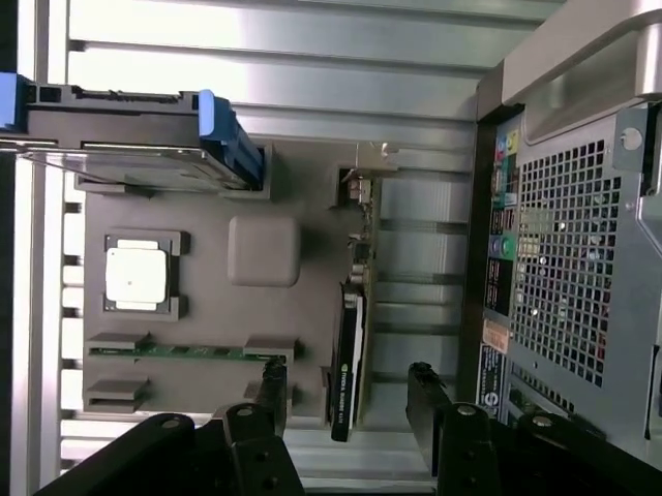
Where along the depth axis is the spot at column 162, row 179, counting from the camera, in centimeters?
That's 23.3 cm.
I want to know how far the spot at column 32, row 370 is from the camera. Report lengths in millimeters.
The depth is 308 mm.
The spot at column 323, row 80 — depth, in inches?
Somewhere near 12.0 in.
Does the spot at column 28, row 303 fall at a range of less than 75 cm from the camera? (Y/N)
Y.
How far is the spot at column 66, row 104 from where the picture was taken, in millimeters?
Around 151 mm.
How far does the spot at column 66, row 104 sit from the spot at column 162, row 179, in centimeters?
~8.3 cm
